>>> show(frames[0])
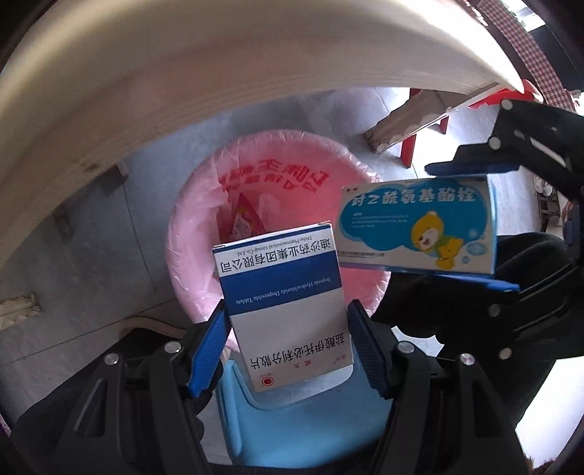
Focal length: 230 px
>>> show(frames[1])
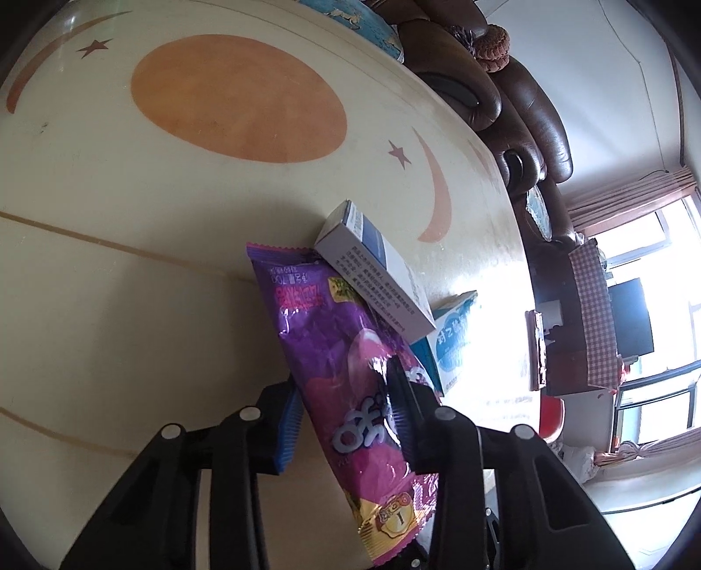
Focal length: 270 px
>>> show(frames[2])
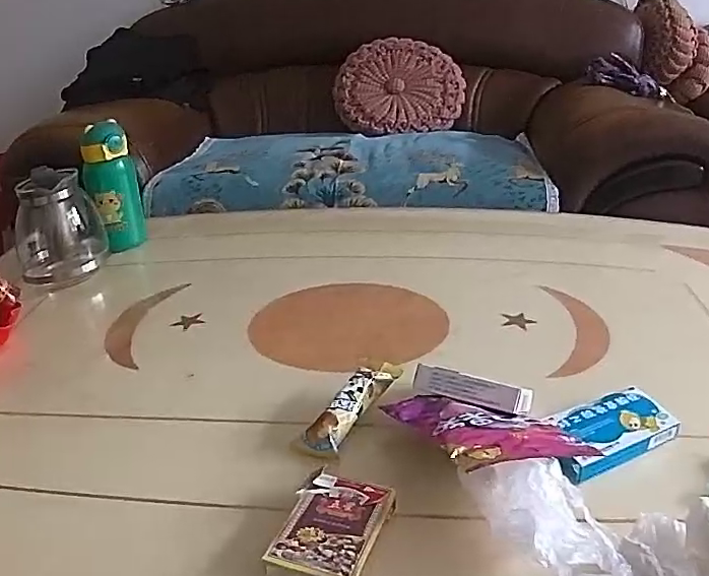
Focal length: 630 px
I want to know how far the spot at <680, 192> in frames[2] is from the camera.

I'd estimate 1.275 m.

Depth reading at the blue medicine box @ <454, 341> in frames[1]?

Roughly 0.211 m.

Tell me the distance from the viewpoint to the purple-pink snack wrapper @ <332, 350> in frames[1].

Roughly 0.111 m.

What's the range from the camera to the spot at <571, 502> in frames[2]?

I'd say 0.371 m.

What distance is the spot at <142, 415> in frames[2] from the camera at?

Around 0.531 m.

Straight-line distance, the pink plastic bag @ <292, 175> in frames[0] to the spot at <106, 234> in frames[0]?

Roughly 0.457 m.

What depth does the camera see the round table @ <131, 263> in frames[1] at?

Looks like 0.101 m.

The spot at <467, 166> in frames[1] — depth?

0.423 m from the camera.

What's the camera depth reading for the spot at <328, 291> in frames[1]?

0.127 m or so.

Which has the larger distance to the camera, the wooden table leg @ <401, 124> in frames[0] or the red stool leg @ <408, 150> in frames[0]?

Probably the red stool leg.

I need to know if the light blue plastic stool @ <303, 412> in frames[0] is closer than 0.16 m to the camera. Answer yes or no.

no

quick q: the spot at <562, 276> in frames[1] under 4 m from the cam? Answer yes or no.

yes

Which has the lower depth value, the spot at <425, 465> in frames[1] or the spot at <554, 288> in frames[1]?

I'd say the spot at <425, 465> in frames[1].

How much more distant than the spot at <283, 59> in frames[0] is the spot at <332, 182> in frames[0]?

0.193 m behind.

